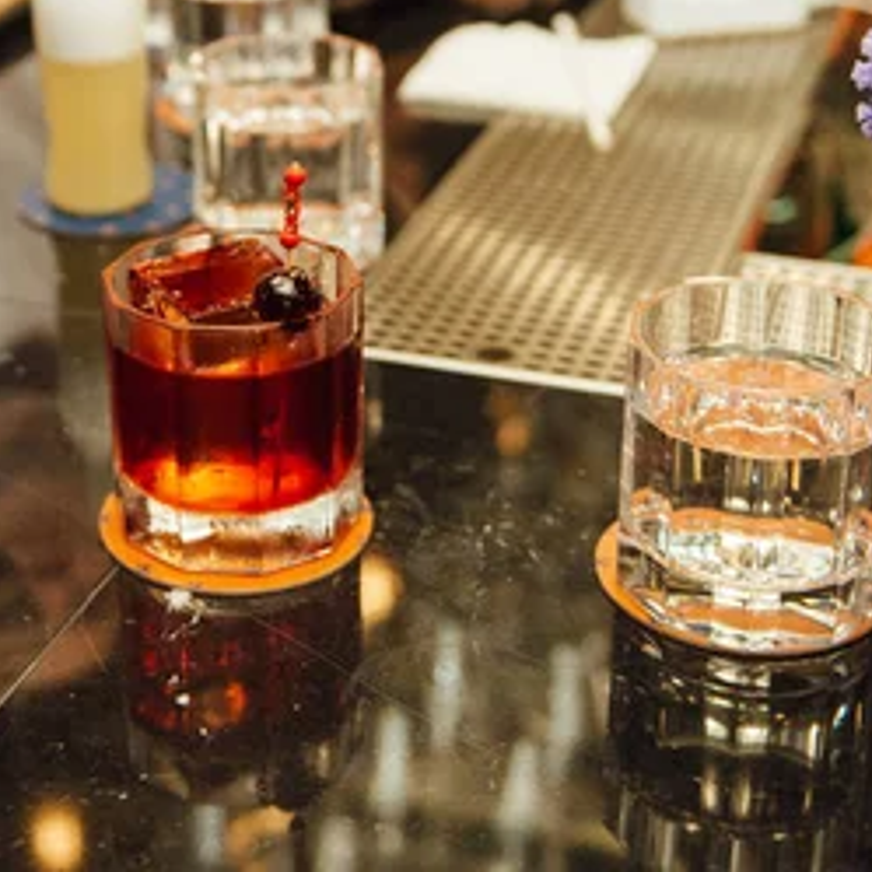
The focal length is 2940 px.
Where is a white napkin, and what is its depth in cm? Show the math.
Location: (520, 75)
Opposite edges: (397, 89), (649, 61)
Size in pixels = √((649 - 397)² + (89 - 61)²) = 254 px
Actual size ≈ 10.2 cm
Distance = focal length · actual size / size in pixels = 2940 · 10.2 / 254 = 118.1 cm
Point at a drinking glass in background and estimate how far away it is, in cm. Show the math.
Location: (761, 464)
Opposite edges: (758, 653), (761, 281)
Size in pixels = √((761 - 758)² + (653 - 281)²) = 372 px
Actual size ≈ 10.1 cm
Distance = focal length · actual size / size in pixels = 2940 · 10.1 / 372 = 79.8 cm
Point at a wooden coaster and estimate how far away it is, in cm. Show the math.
Location: (695, 642)
Opposite edges: (597, 579), (849, 646)
Size in pixels = √((849 - 597)² + (646 - 579)²) = 261 px
Actual size ≈ 7.4 cm
Distance = focal length · actual size / size in pixels = 2940 · 7.4 / 261 = 83.4 cm
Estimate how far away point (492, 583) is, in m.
0.824
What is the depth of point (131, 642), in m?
0.800
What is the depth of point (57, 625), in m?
0.808
